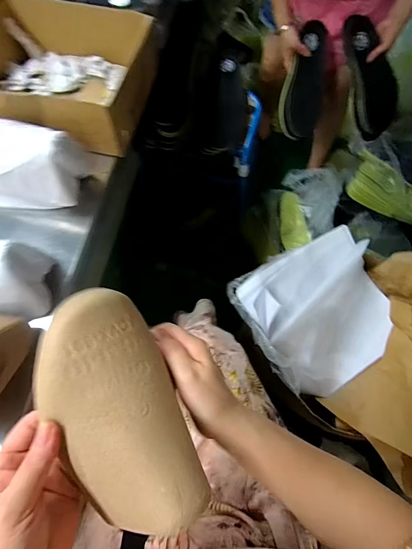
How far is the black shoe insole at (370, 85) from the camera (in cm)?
87.6
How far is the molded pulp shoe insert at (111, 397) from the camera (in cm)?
24.5
